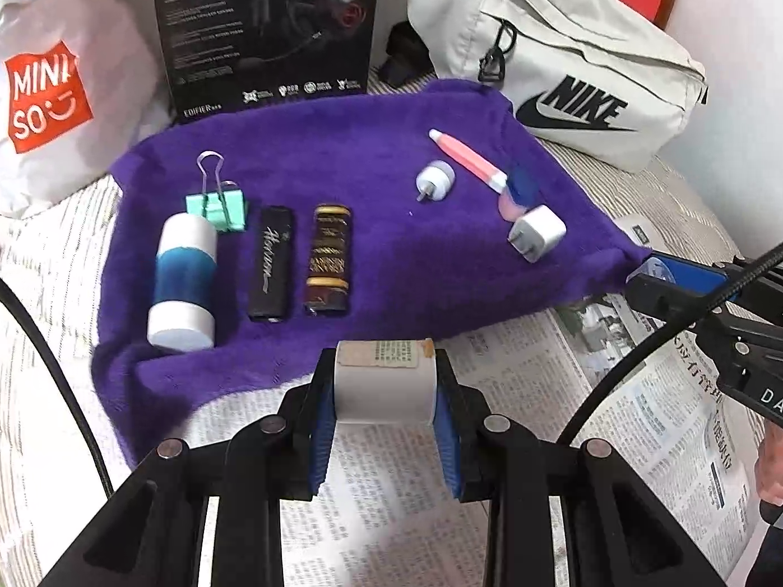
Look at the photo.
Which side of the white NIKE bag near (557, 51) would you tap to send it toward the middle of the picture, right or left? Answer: right
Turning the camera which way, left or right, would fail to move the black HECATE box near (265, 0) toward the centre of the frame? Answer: right
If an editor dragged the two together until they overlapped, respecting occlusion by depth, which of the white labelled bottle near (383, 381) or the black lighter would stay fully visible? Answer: the white labelled bottle
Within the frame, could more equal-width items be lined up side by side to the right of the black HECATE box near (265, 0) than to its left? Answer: yes
